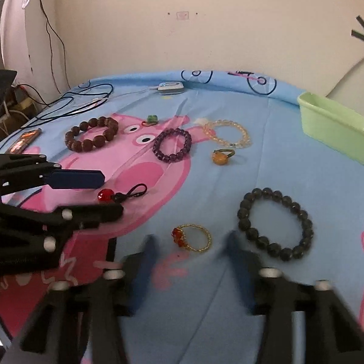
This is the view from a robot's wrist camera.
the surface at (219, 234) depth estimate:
127 mm
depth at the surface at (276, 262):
105 mm
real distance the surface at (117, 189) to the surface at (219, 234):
102 mm
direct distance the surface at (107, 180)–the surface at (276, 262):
167 mm
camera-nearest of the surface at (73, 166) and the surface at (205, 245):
The surface at (205, 245)
